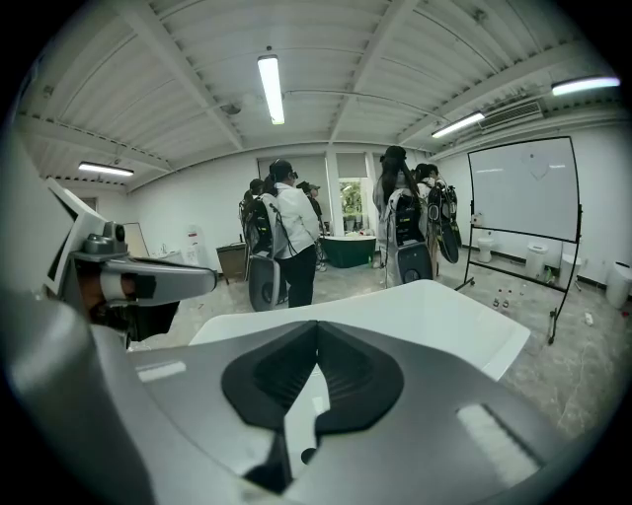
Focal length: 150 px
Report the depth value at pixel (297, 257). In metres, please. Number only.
1.080
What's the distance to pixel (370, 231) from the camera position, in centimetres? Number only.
340.9
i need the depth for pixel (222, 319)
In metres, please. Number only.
0.725
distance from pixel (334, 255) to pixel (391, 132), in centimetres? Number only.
304.1
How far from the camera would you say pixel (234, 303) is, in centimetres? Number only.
200.3
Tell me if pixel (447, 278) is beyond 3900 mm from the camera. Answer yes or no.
No
